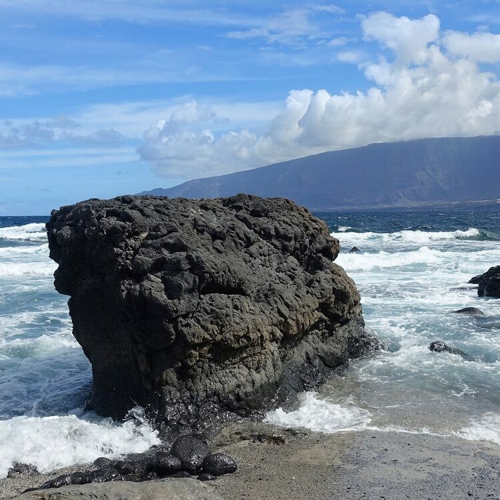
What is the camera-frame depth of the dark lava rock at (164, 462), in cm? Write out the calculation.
Edge pixels: (151, 464), (181, 464)
True span across the line of sight ≈ 31.5 cm
Apparent span = 181 - 151 = 30 px
Focal length ≈ 640 px
Depth = focal length × true span / apparent span = 640 × 31.5 / 30 = 672.0 cm
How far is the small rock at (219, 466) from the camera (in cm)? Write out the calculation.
Edge pixels: (201, 465), (237, 465)
True span across the line of sight ≈ 37.5 cm
Apparent span = 237 - 201 = 36 px
Depth = focal length × true span / apparent span = 640 × 37.5 / 36 = 666.7 cm
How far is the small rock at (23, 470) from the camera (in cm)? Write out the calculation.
Edge pixels: (7, 476), (40, 473)
True span across the line of sight ≈ 36.0 cm
Apparent span = √((40 - 7)² + (476 - 473)²) = 33 px
Depth = focal length × true span / apparent span = 640 × 36.0 / 33 = 698.2 cm
